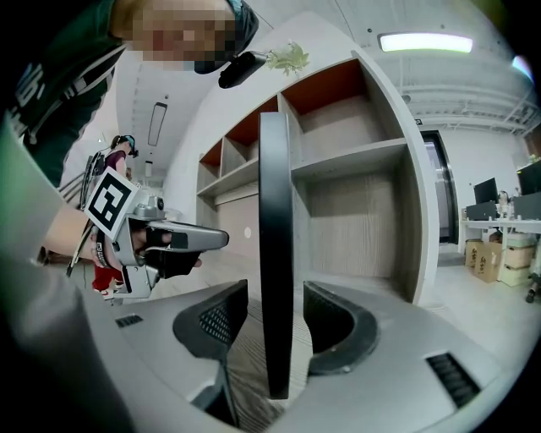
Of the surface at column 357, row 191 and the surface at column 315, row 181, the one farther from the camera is the surface at column 315, row 181.
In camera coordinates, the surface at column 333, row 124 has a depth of 34.1 cm.
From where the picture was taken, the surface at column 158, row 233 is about 13.8 cm away.
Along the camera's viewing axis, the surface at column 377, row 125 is 25.6 cm out.
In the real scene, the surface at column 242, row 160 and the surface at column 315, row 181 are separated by 39.1 cm, point to point.
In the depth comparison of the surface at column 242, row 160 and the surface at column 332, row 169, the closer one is the surface at column 332, row 169.
